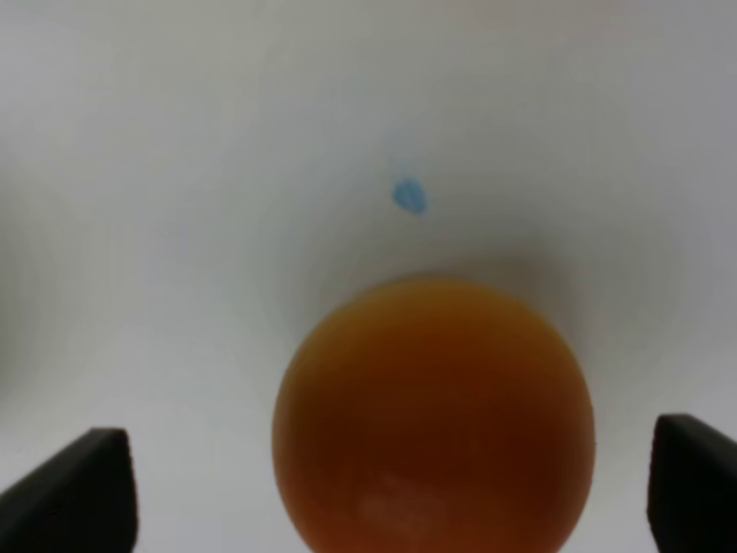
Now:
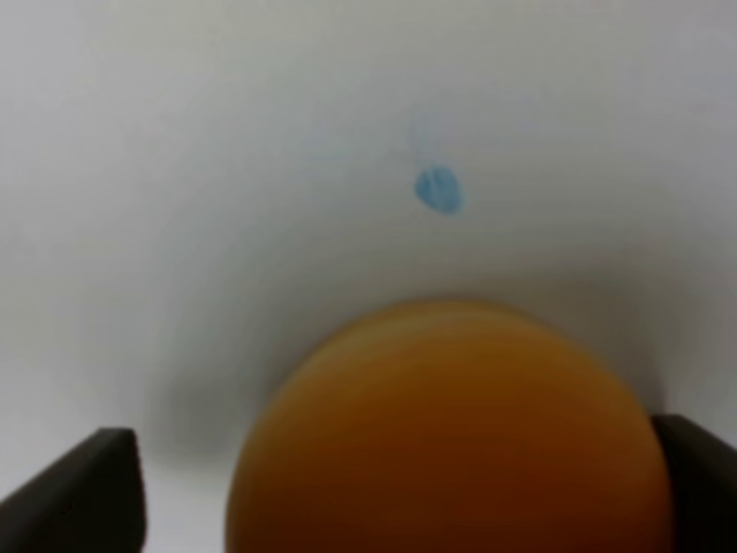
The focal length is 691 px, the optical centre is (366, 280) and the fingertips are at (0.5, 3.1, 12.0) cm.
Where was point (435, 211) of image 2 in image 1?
[409, 213]
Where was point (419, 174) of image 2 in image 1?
[397, 187]
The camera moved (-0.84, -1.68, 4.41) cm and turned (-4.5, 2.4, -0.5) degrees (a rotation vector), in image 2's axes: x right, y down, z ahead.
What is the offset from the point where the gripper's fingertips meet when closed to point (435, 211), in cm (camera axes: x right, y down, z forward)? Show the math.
In image 1: (409, 213)
Lens distortion: small
Corrected for the turn = (409, 213) rotated by (4.5, -2.4, 0.5) degrees = (381, 158)
Parallax in x = 381 - 435 = -54 px
Pixels from centre = 381 - 366 = 15 px
Depth = (focal length * move right - pixels from centre * move ahead) / parallax = (691 * (-0.84) - 15 * 4.41) / (-54) = (-580.44 - 66.15) / (-54) = -646.59 / (-54) = 12.0 cm
Right of the camera = (x - centre x) * depth / focal length = (435 - 366) * 12.0 / 691 = 1.2 cm
Down from the camera = (y - centre y) * depth / focal length = (211 - 280) * 12.0 / 691 = -1.2 cm
From the fingertips = (right, down, depth) - fingertips = (1.2, -1.2, 12.0) - (0.5, 3.1, 12.0) = (0.7, -4.3, 0.0) cm
Between the fingers? no
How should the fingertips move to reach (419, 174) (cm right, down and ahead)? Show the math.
In image 1: (397, 187)
Lens distortion: small
Corrected for the turn = (397, 187) rotated by (4.5, -2.4, 0.5) degrees = (369, 131)
Parallax in x = 369 - 419 = -50 px
Pixels from centre = 369 - 366 = 3 px
Depth = (focal length * move right - pixels from centre * move ahead) / parallax = (691 * (-0.84) - 3 * 4.41) / (-50) = (-580.44 - 13.23) / (-50) = -593.67 / (-50) = 11.9 cm
Right of the camera = (x - centre x) * depth / focal length = (419 - 366) * 11.9 / 691 = 0.9 cm
Down from the camera = (y - centre y) * depth / focal length = (174 - 280) * 11.9 / 691 = -1.8 cm
From the fingertips = (right, down, depth) - fingertips = (0.9, -1.8, 11.9) - (0.5, 3.1, 12.0) = (0.4, -4.9, -0.1) cm
Between the fingers? no
